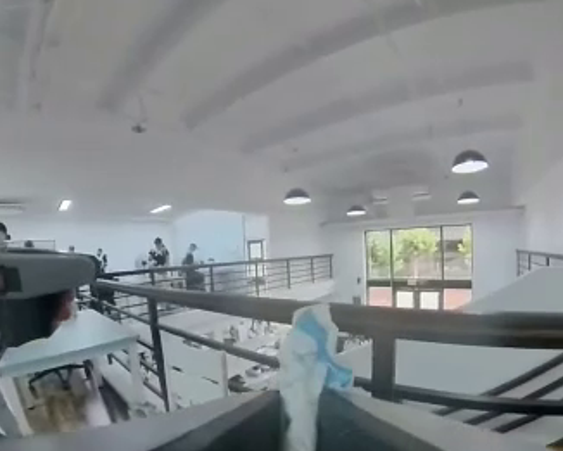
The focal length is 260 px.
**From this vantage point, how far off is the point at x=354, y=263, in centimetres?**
643.6cm

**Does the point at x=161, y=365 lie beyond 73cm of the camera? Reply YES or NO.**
YES

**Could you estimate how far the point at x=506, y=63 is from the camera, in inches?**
112.3in

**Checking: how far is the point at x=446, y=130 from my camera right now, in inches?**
189.3in

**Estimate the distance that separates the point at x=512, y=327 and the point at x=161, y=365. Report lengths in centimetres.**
186.8cm

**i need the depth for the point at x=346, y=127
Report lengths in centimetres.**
532.2cm

